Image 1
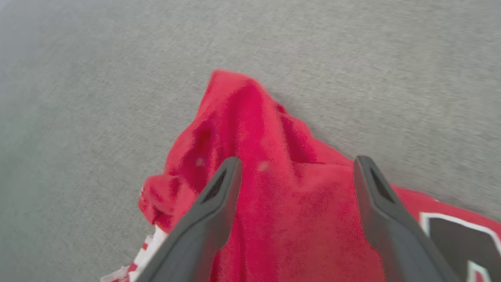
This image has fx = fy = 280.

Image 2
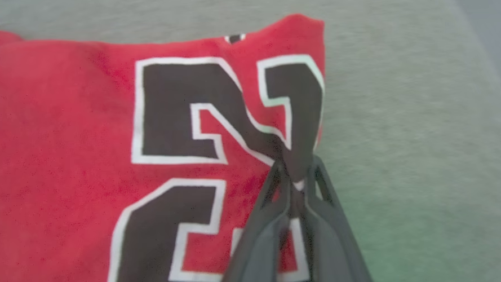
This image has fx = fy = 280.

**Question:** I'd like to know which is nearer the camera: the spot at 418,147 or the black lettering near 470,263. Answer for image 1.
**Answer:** The black lettering near 470,263.

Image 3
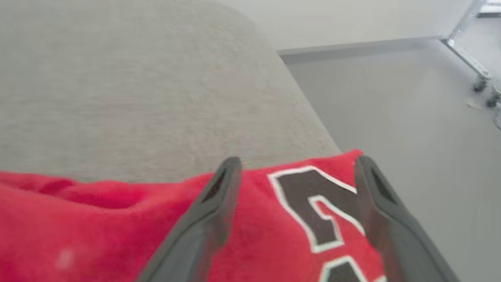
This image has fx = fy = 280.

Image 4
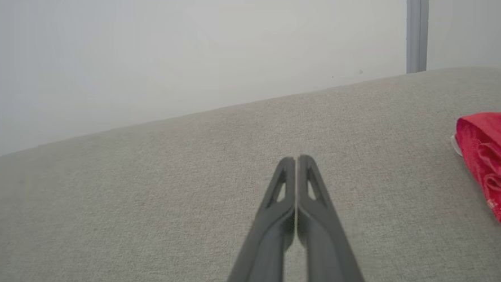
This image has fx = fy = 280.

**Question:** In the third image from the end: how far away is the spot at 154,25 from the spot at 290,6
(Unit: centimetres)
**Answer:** Approximately 8.1cm.

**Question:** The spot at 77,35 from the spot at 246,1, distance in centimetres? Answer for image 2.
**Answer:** Approximately 10.0cm.

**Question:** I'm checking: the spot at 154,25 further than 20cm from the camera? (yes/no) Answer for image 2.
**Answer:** No.

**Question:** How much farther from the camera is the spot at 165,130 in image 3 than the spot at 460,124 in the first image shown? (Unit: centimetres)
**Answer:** 4.6cm.

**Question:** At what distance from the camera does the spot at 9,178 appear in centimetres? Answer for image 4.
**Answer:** Approximately 49.7cm.

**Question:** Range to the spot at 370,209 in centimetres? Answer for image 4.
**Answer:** Approximately 22.4cm.

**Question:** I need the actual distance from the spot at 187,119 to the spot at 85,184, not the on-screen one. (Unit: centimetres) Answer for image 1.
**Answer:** Approximately 9.7cm.

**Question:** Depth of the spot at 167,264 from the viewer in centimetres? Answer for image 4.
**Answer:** Approximately 24.9cm.

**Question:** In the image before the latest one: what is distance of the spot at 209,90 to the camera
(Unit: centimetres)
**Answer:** Approximately 23.2cm.

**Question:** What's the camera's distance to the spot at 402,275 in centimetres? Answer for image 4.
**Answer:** Approximately 18.1cm.

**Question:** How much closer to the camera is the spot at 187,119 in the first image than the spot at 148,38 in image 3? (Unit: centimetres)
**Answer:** 3.8cm.

